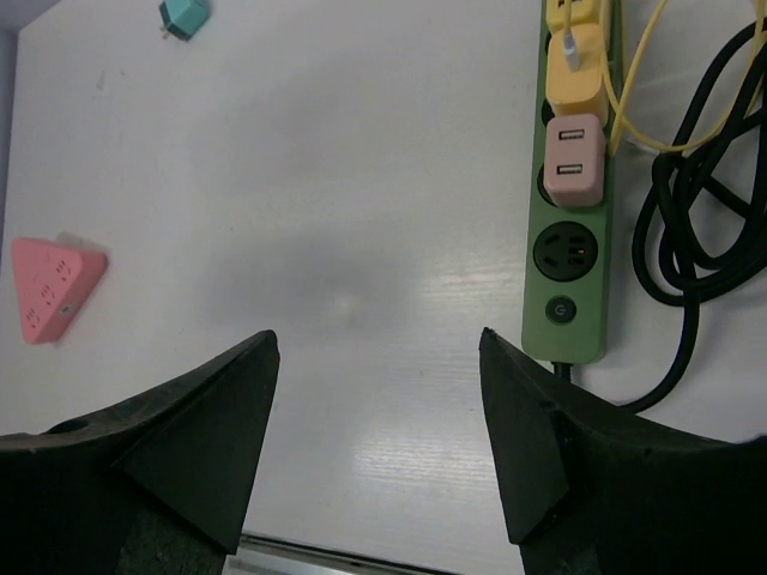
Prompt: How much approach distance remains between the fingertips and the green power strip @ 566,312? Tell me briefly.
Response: Roughly 0.08 meters.

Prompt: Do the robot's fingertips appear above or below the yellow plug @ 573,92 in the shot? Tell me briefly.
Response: In the shot, the robot's fingertips are below the yellow plug @ 573,92.

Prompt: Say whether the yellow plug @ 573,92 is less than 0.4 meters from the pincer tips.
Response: Yep.

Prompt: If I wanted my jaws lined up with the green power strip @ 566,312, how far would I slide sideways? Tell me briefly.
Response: About 0.11 meters to the right.

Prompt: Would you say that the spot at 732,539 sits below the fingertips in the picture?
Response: Yep.

